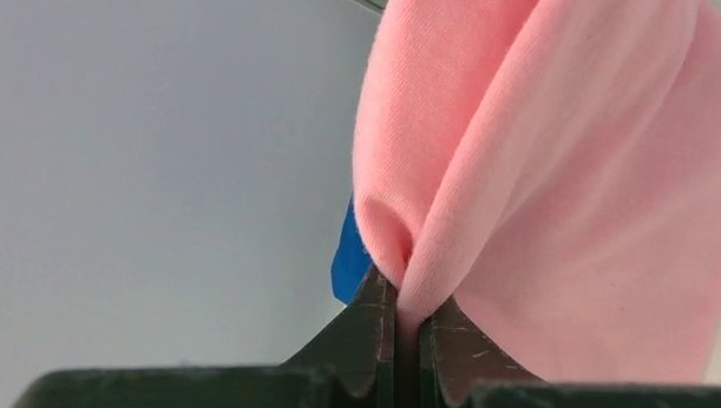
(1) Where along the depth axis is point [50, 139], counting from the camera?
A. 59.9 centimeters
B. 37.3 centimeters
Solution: B
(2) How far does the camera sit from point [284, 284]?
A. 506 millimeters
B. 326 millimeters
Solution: A
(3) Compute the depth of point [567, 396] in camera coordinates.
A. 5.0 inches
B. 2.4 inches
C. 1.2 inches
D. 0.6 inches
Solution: C
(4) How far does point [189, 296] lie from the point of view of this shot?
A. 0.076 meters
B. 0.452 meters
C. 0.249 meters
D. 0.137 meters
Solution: B
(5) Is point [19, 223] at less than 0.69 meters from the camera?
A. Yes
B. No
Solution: A
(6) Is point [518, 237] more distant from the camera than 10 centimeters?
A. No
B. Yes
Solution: B
